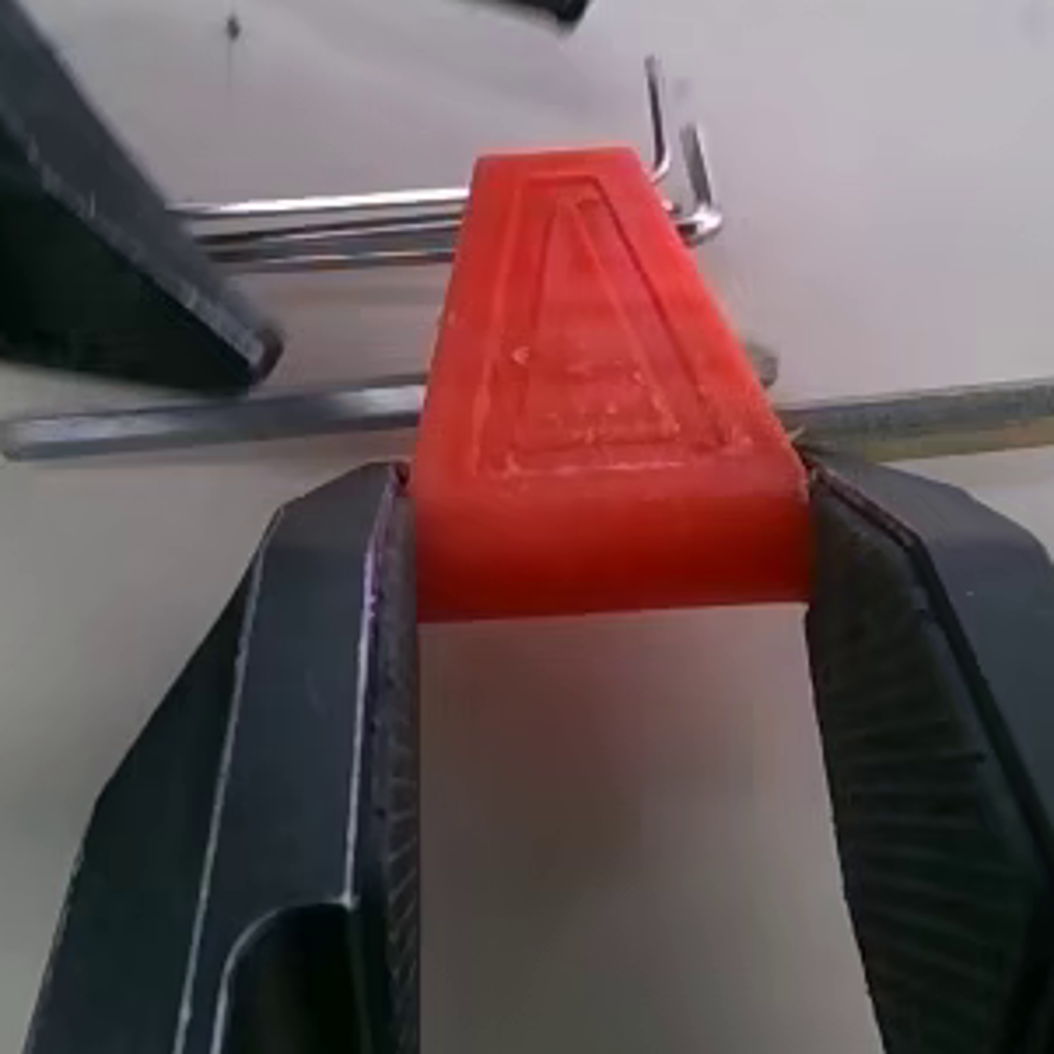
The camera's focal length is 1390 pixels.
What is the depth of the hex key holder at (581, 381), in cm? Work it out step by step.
Physical size ≈ 2.4 cm
Opposite edges: (429, 391), (754, 371)
Size in pixels = sqrt((754 - 429)^2 + (391 - 371)^2) = 326 px
Distance from the camera = focal length * physical size / size in pixels = 1390 * 2.4 / 326 = 10.2 cm
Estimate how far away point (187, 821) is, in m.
0.06
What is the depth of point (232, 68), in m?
0.16
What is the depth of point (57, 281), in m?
0.08
